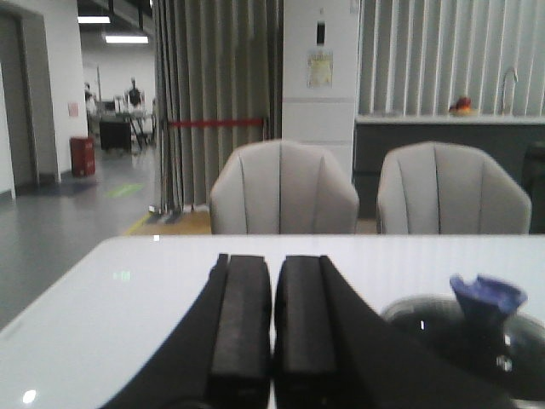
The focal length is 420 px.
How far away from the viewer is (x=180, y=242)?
34.87 inches

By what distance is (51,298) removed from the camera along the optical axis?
0.633m

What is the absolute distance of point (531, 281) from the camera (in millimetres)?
707

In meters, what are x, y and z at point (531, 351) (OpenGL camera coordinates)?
(0.209, -0.134, -0.340)

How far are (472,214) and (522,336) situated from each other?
1.072 metres

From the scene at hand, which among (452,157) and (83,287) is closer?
(83,287)

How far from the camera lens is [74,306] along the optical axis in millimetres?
612

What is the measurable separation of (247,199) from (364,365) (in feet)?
4.282

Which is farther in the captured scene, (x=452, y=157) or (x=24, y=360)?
(x=452, y=157)

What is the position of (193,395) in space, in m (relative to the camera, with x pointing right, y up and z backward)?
(-0.012, -0.032, -0.063)

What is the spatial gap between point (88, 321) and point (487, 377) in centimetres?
48.4

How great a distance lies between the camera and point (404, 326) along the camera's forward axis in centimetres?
41.8

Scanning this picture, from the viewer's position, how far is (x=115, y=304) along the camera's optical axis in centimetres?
61.7

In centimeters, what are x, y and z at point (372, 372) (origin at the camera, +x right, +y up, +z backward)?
(1.6, -2.9, -6.6)

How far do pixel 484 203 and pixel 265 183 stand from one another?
2.302 feet

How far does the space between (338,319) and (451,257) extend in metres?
0.806

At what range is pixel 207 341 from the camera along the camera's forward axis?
0.076 m

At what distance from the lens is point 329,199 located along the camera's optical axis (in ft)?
4.394

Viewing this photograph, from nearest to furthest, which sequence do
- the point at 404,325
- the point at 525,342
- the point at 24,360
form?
1. the point at 525,342
2. the point at 404,325
3. the point at 24,360

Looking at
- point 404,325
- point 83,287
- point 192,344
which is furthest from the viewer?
point 83,287

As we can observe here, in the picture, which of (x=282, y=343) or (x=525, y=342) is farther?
(x=525, y=342)

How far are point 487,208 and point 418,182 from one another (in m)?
0.221

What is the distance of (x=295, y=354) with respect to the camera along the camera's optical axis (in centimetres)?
8.0
